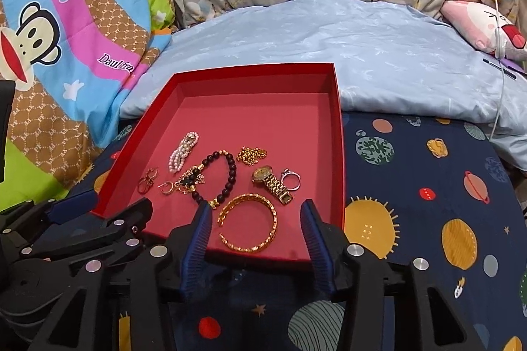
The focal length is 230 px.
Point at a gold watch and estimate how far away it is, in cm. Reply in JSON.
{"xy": [264, 176], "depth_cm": 22.5}
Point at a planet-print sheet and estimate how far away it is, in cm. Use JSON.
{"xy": [440, 201], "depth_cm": 18.2}
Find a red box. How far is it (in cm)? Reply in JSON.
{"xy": [284, 109], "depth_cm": 30.2}
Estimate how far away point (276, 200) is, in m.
0.22
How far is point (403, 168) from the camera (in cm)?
22.8
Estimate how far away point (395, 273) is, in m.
0.06
